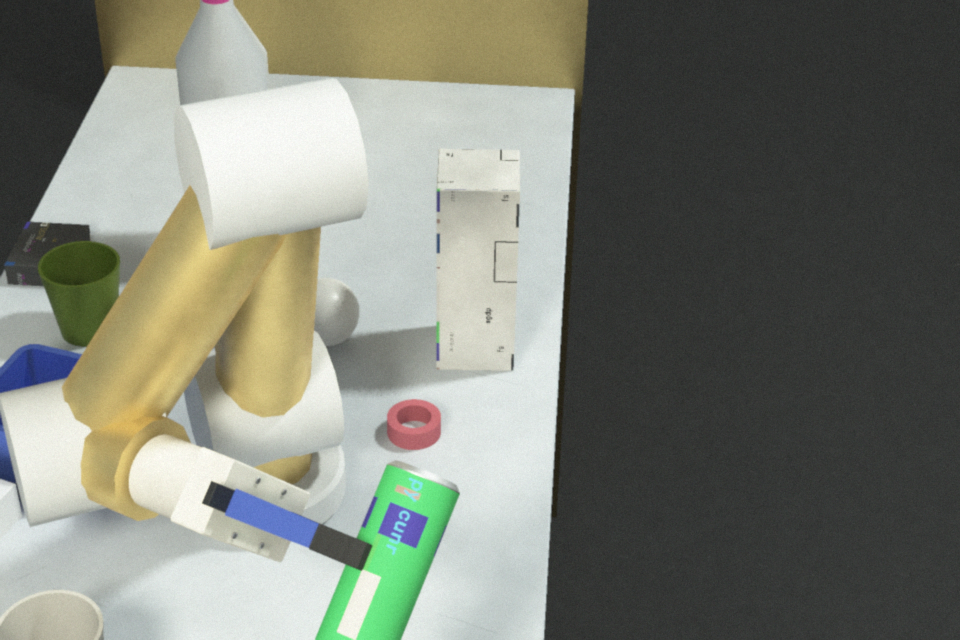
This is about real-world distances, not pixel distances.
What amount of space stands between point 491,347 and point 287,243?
0.43 metres

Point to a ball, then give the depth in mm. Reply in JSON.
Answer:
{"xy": [335, 311], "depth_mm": 1573}

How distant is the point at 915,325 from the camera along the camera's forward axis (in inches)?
112.99

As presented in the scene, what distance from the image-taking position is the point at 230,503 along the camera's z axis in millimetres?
1120

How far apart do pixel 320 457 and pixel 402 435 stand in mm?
89

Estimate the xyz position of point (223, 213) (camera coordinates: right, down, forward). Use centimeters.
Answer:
(-17.2, -7.1, 110.9)

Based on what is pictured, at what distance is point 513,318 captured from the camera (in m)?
1.55

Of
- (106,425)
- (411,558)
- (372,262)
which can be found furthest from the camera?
(372,262)

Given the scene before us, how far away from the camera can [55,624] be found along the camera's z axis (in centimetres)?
120.6

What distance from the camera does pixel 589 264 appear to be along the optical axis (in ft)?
9.85

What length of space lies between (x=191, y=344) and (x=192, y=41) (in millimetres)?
482

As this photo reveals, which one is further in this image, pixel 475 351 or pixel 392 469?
pixel 475 351

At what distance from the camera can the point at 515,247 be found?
4.929 ft

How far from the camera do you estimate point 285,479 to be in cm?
139.6

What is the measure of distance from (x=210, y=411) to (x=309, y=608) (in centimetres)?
17.9

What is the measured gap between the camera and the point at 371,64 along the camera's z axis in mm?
2037

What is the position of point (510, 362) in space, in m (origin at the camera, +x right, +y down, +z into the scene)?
(0.029, 0.041, 1.582)
